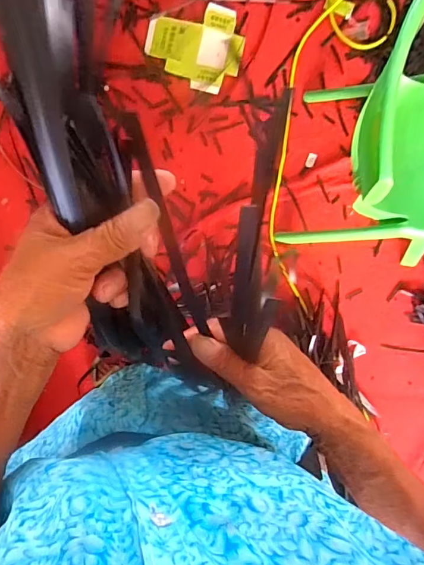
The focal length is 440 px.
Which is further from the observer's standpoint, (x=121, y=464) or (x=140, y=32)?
(x=140, y=32)

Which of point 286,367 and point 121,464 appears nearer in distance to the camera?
point 121,464

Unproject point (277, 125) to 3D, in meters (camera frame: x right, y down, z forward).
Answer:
(0.164, -0.395, 1.225)

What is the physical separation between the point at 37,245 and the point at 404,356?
1.156 m

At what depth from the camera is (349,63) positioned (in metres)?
1.247

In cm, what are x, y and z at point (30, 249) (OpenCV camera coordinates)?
(-10.1, -1.7, 24.7)

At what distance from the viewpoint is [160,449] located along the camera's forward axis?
0.295 meters

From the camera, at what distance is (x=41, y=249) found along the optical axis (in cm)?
24.8

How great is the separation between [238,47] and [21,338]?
1.176 metres

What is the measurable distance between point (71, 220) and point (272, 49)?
115.8 centimetres

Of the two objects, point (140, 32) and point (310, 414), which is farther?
point (140, 32)

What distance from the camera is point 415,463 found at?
1.196 m

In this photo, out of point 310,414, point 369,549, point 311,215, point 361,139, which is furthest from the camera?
point 311,215

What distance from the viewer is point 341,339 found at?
3.911 ft

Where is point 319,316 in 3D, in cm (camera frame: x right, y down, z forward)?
(28.1, 9.6, 118.9)

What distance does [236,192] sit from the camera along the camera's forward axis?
1213 mm

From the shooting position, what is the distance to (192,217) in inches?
48.47

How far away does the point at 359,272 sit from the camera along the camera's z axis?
1.212m

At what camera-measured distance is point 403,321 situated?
3.996ft

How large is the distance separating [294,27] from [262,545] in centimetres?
130.2

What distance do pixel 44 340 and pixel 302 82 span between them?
1.179m

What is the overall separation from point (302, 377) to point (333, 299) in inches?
37.55

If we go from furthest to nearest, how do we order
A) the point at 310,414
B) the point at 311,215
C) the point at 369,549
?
the point at 311,215 > the point at 310,414 > the point at 369,549
